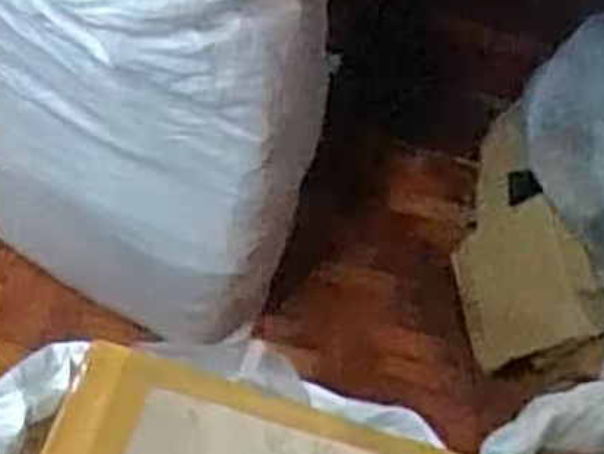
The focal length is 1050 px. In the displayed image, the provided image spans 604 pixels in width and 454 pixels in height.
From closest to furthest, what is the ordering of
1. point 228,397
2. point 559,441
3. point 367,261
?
point 228,397 < point 559,441 < point 367,261

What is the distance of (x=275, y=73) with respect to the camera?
45.30 inches

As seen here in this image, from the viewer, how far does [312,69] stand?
117.8 centimetres

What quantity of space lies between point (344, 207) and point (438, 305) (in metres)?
0.29

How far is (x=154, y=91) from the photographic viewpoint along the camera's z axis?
115.2 cm

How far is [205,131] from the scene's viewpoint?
119.9cm

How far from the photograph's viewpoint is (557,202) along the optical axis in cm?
143.4

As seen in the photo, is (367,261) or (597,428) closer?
(597,428)

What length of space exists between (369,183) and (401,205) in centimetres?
6.4

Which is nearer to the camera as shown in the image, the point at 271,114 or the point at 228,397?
the point at 228,397

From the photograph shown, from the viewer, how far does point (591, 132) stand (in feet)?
4.40

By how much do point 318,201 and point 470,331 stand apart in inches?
15.04

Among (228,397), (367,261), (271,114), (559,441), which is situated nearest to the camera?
(228,397)

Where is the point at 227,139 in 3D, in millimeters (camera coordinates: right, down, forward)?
(-86, -100, 1211)

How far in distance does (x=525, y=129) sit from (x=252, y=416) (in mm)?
943

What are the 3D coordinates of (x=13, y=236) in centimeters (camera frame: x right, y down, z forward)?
(-43.1, 1.5, 154.2)

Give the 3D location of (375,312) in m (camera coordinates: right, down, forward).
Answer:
(0.106, 0.128, 1.642)

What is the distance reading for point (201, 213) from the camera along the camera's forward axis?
4.368 feet

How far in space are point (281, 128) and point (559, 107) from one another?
0.39 m

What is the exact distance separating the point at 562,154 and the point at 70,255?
684mm

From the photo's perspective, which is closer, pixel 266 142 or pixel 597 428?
pixel 597 428

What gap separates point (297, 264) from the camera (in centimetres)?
186.4

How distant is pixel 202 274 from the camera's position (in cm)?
141.9
